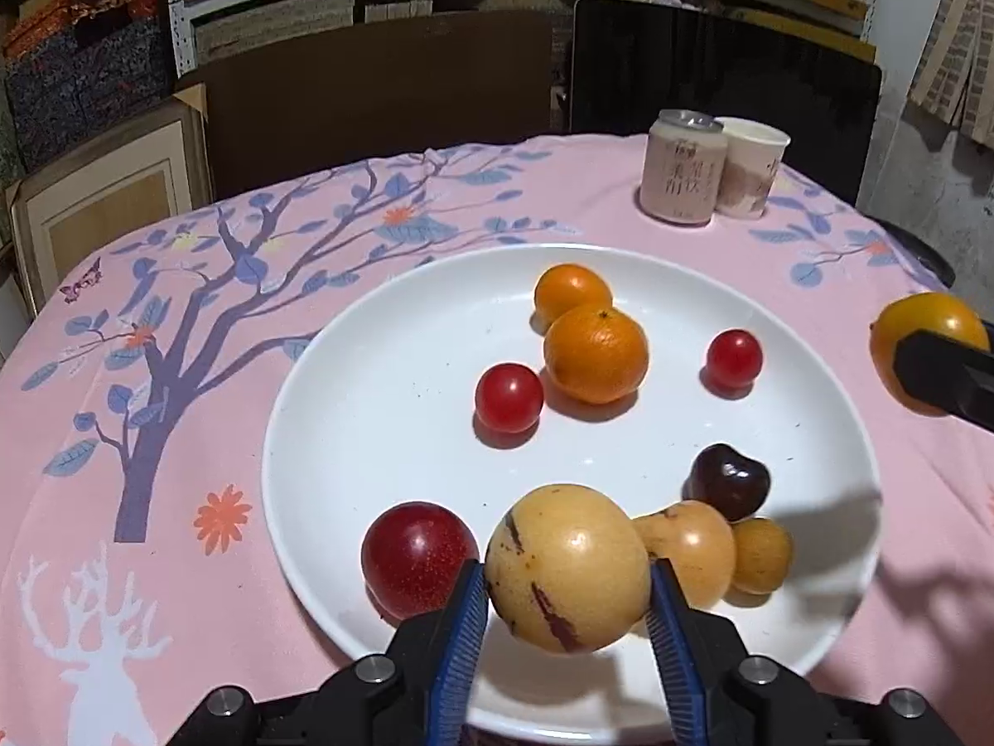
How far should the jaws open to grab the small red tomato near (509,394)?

0.029 metres

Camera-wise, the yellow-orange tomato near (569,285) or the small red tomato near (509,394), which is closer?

The small red tomato

